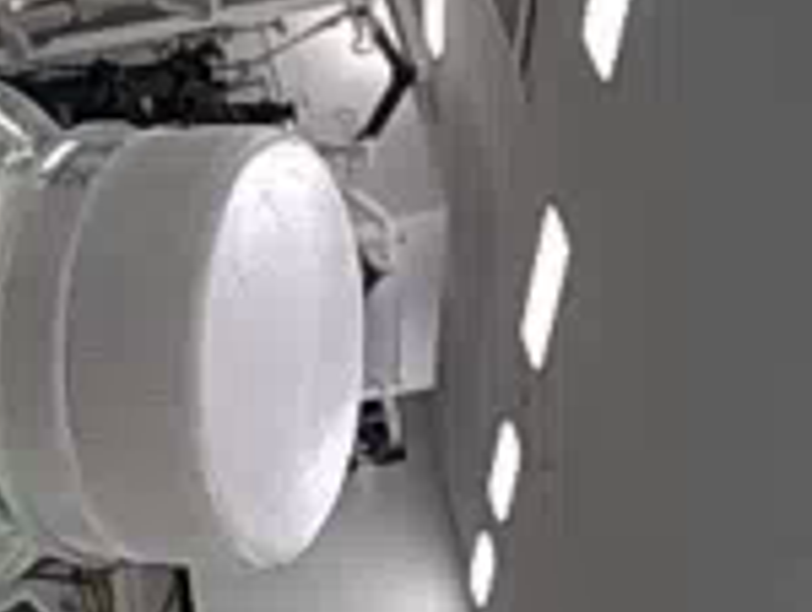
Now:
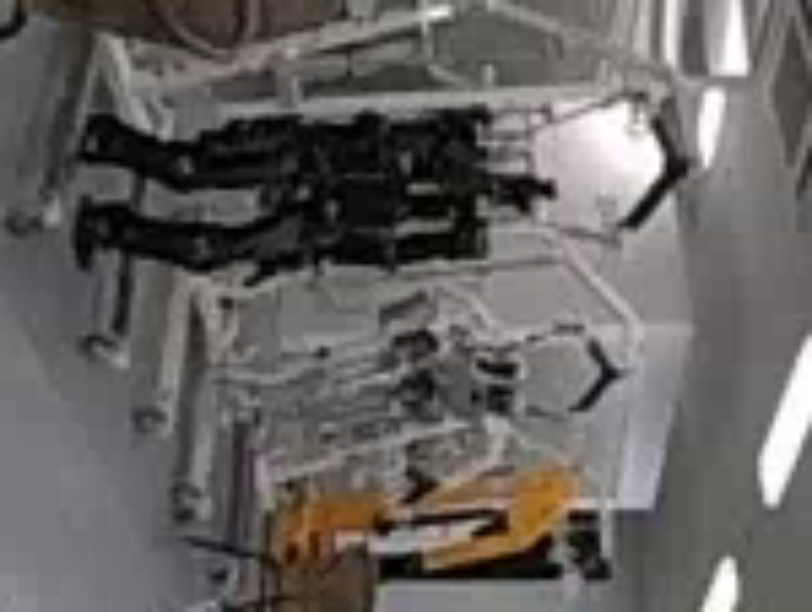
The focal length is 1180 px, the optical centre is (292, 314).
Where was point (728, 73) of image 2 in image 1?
out of view
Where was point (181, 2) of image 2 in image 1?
out of view
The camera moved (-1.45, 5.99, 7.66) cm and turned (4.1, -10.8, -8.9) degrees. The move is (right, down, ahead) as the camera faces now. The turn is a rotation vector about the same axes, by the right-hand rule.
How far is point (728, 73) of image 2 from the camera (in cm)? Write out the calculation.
Match in image 1: out of view, so can't triangulate
Estimated depth ≈ 599.4 cm
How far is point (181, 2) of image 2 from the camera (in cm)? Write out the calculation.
Match in image 1: out of view, so can't triangulate
Estimated depth ≈ 217.0 cm
